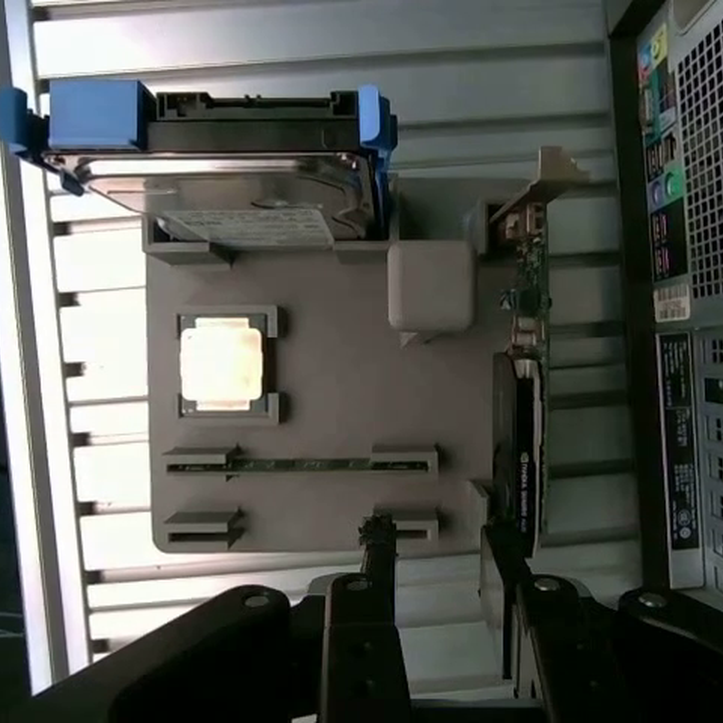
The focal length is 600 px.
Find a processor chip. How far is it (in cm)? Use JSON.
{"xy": [222, 353], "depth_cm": 31.3}
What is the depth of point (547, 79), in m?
0.332
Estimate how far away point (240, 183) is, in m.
0.195
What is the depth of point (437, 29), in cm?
33.0
